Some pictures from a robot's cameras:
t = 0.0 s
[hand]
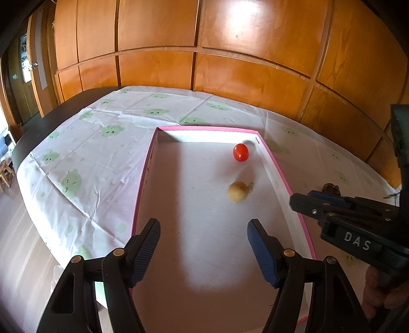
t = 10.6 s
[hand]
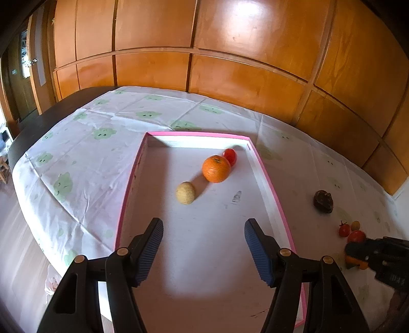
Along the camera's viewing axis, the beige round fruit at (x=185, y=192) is 18.5 cm out.
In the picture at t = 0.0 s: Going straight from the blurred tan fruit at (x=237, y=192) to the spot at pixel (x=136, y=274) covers 14.6 cm.
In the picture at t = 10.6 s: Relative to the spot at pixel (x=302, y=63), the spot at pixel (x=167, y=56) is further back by 12.4 cm.
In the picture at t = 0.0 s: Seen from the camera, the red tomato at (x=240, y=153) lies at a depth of 24.0 cm.
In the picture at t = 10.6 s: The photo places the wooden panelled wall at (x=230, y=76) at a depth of 41.0 cm.
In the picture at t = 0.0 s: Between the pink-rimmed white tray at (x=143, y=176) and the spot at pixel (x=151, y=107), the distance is 26.8 cm.
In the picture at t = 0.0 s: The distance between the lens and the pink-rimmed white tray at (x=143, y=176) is 18.2 cm.
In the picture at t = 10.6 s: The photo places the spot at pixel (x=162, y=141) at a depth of 26.1 cm.
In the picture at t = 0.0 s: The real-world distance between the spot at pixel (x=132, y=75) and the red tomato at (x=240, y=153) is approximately 60.1 cm.
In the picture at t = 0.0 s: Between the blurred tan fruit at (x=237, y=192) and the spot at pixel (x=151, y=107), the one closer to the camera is the blurred tan fruit at (x=237, y=192).
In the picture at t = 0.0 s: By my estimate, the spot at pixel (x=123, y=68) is 49.2 cm from the camera.
